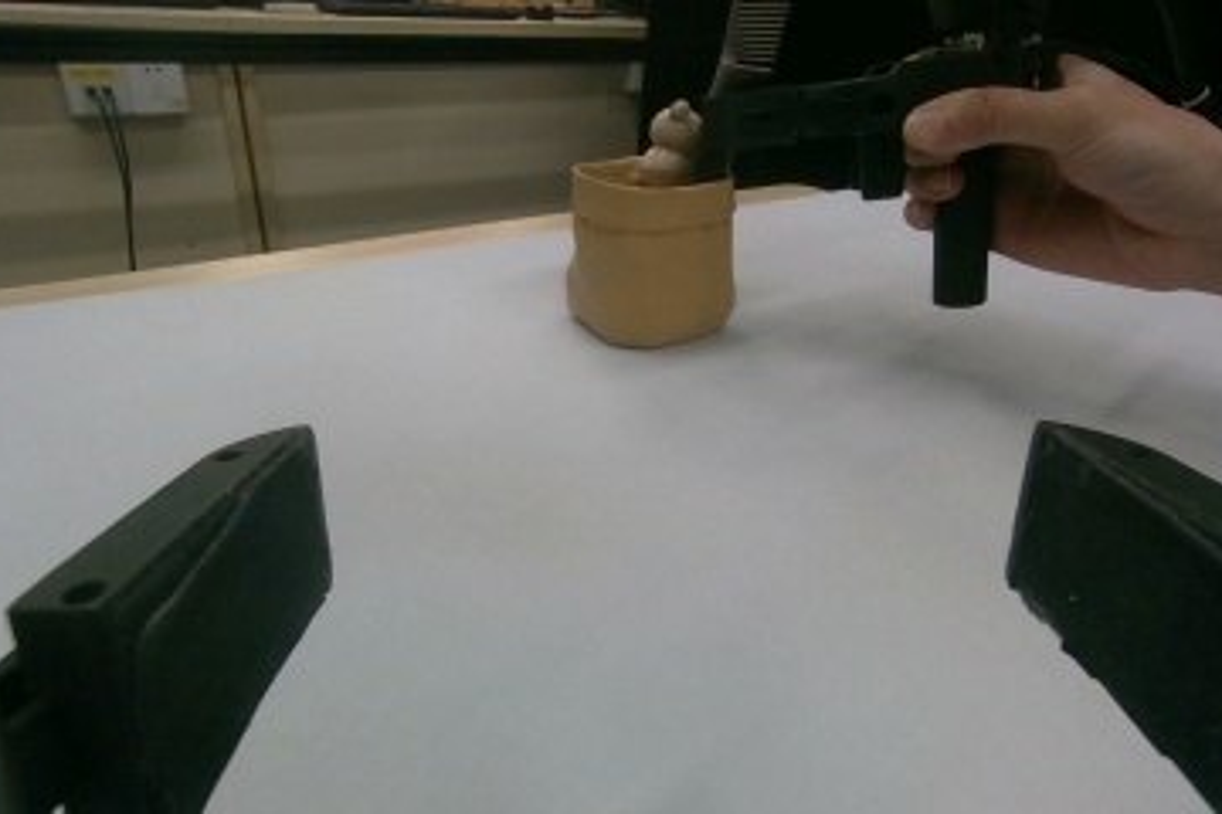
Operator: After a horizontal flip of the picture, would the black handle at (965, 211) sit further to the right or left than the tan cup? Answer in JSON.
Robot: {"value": "left"}
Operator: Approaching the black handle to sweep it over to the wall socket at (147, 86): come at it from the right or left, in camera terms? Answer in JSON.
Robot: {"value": "right"}
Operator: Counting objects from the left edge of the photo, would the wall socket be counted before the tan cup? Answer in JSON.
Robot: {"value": "yes"}
